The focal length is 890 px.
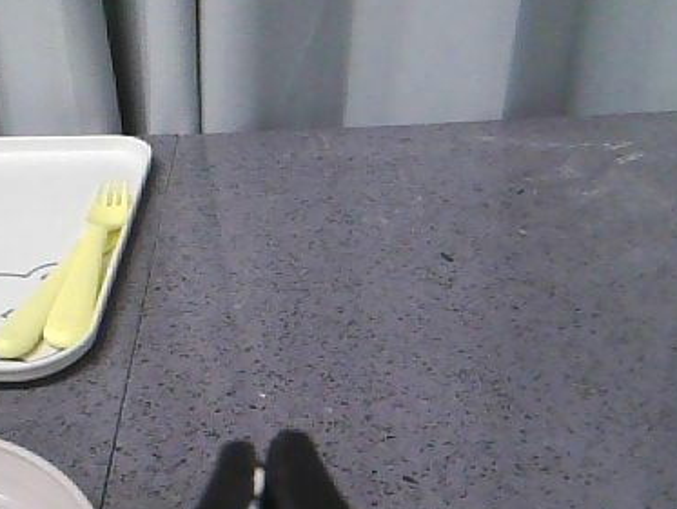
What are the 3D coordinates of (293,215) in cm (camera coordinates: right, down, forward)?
(-2.8, -2.4, 55.9)

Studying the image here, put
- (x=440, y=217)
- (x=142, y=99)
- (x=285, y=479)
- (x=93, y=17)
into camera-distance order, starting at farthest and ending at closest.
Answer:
1. (x=142, y=99)
2. (x=93, y=17)
3. (x=440, y=217)
4. (x=285, y=479)

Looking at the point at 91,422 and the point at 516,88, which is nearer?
the point at 91,422

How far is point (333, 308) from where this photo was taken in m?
0.473

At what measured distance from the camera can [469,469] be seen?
37.3 cm

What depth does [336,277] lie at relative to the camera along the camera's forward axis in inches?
19.65

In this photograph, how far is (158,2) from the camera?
2.031ft

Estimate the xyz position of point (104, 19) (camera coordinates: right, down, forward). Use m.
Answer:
(-0.169, -0.169, 0.635)

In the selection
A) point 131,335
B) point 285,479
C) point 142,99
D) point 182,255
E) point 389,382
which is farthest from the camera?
point 142,99

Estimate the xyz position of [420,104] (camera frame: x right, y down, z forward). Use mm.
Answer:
(62, -114, 691)

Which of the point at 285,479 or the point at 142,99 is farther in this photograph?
the point at 142,99

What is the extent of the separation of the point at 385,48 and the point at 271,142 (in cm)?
11.1

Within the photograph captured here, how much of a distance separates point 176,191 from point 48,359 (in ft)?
0.672

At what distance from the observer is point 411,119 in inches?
27.43

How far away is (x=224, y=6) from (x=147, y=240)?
0.193 meters

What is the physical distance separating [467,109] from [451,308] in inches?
10.23

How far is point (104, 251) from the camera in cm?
49.9

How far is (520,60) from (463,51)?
4.4 cm

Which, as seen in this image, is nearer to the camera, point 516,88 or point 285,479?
point 285,479

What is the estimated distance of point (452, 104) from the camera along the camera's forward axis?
68.9 cm

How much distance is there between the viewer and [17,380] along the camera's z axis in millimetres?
406

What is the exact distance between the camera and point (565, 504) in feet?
1.175

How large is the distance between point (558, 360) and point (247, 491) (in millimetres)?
359
